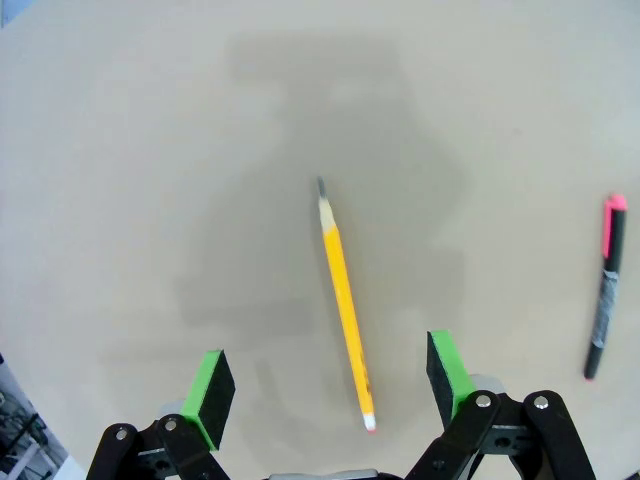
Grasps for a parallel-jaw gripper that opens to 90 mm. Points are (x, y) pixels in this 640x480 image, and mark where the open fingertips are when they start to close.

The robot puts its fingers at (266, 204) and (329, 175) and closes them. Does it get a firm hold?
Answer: No

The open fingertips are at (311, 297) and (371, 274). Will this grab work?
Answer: Yes

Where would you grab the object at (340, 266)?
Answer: [[324, 332], [378, 322]]

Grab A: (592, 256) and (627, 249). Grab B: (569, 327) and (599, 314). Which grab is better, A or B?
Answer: A

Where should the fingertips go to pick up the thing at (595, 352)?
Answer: [[588, 301], [620, 292]]

